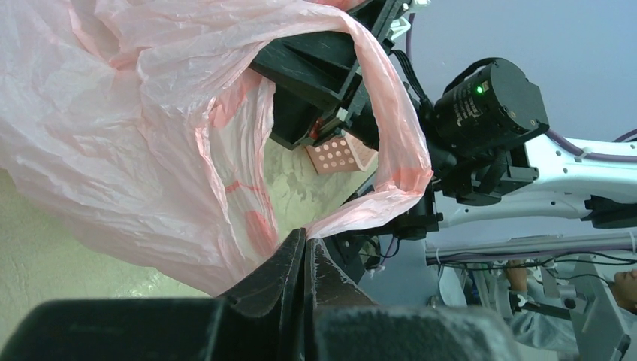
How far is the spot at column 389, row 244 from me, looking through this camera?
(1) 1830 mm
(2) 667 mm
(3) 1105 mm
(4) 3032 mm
2
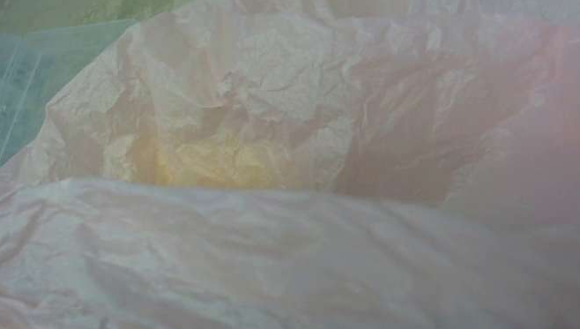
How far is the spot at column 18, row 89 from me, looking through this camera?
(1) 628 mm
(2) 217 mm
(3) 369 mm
3
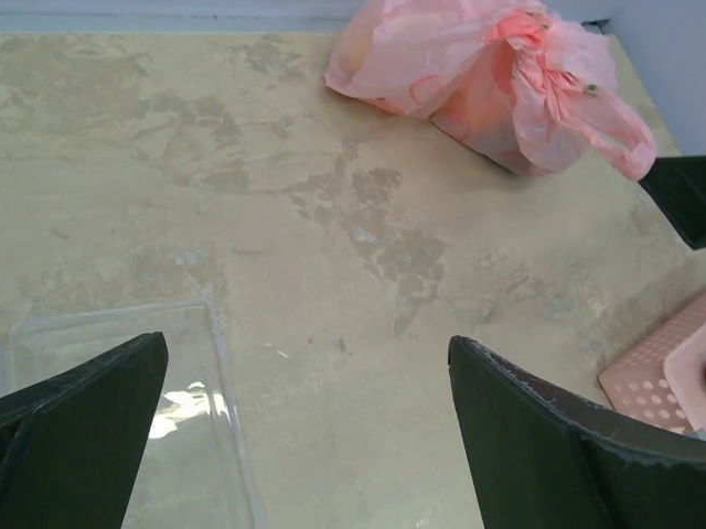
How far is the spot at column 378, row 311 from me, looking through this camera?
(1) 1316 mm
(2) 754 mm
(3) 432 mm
3
